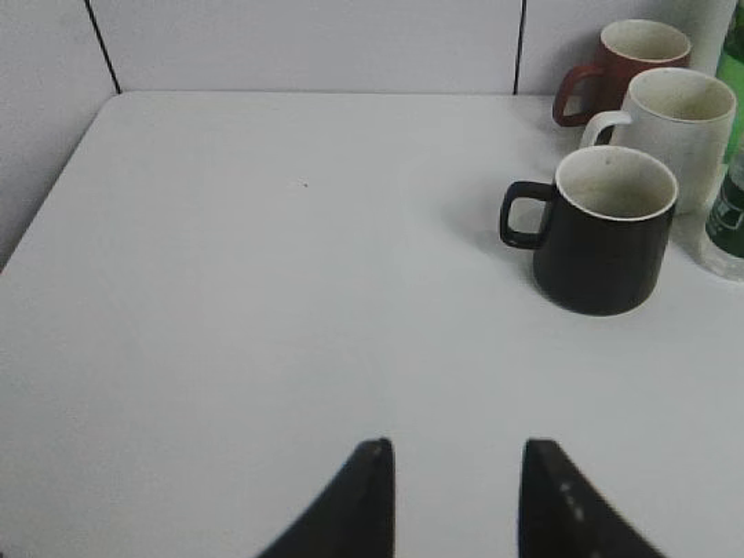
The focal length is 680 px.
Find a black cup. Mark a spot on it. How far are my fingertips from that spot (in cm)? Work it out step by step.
Where the fingertips would meet: pixel (456, 507), depth ≈ 12.0 cm
Black cup: pixel (598, 244), depth ≈ 44.0 cm
Ahead = object depth − fingertip depth = 44.0 − 12.0 = 32.0 cm
Right of the fingertips ≈ 9.9 cm
Down from the fingertips ≈ -7.6 cm
Distance = √(ahead² + right² + down²) = √(32.0² + 9.9² + (-7.6)²) = 34.3 cm
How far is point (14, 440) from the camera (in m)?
0.40
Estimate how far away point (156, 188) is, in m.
0.57
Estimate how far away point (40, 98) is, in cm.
57.9
